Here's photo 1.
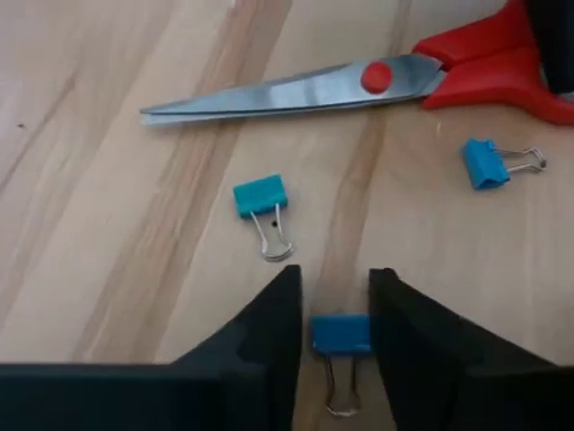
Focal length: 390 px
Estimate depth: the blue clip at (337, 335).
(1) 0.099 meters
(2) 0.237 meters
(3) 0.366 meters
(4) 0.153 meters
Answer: 1
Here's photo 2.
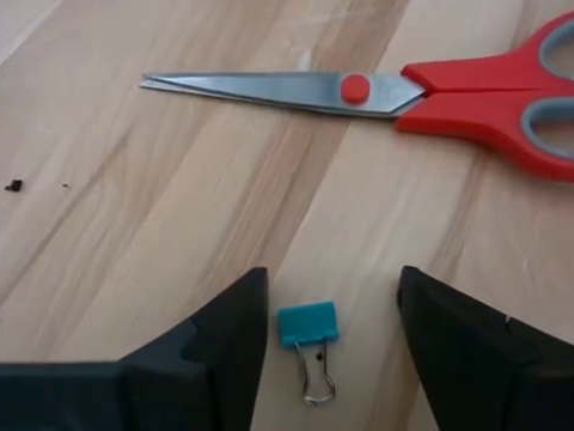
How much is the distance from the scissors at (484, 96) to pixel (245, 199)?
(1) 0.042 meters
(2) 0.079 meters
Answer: 2
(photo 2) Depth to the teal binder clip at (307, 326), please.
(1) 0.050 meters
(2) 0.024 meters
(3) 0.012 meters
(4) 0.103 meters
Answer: 4
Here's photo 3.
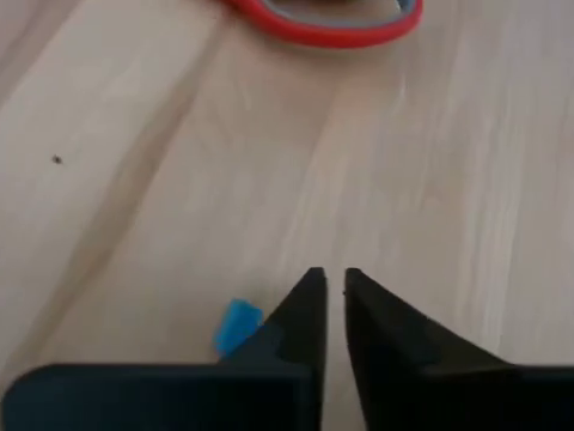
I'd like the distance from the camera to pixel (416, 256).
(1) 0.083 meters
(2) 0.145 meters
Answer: 2
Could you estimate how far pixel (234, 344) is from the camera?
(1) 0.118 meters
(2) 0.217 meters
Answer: 1
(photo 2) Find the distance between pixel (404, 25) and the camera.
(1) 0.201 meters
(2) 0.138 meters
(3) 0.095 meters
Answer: 2
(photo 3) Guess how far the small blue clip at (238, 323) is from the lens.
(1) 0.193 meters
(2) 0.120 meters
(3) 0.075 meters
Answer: 2
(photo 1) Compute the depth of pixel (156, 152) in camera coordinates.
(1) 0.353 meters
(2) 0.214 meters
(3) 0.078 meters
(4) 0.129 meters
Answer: 4
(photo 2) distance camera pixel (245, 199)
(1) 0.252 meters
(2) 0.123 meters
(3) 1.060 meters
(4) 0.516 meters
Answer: 2
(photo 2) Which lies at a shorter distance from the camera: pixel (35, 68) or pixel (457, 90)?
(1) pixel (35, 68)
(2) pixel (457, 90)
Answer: 2
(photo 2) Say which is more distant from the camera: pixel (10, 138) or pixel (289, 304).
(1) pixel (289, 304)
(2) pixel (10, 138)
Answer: 2
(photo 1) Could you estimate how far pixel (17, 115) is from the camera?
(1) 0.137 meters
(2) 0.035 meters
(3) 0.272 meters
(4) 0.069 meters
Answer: 1
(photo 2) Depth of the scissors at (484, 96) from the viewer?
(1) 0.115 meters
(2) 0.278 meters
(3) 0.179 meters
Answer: 1
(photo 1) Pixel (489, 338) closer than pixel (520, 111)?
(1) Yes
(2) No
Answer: 1
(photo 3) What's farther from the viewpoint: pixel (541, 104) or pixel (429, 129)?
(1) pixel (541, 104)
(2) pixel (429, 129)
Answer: 1
